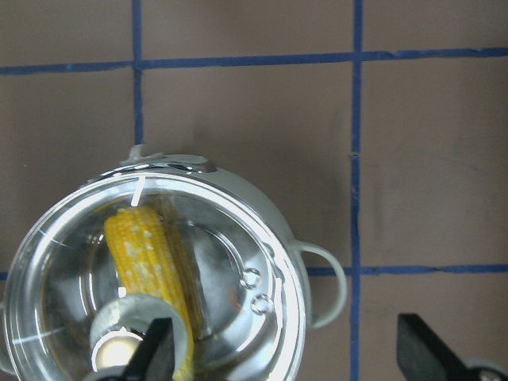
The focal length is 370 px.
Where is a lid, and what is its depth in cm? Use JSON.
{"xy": [167, 236], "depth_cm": 36.3}
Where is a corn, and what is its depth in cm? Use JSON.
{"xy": [136, 241], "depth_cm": 33.7}
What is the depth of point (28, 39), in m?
0.41
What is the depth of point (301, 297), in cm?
29.0
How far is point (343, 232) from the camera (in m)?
0.41
